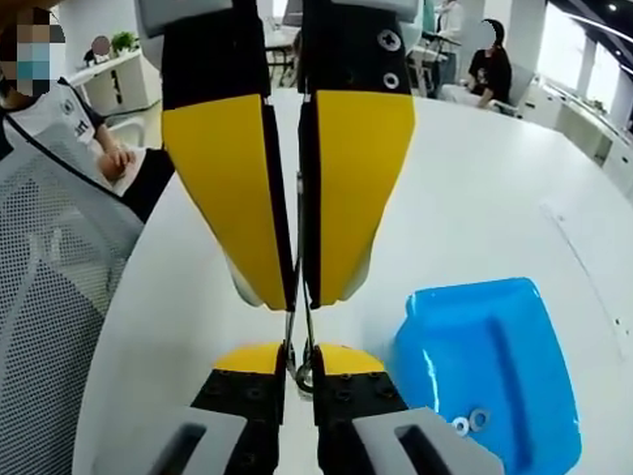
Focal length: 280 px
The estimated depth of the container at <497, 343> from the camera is 19.0 centimeters.
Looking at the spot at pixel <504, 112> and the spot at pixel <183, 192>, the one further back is the spot at pixel <504, 112>.
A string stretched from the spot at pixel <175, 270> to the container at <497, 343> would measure 29.8 centimeters.
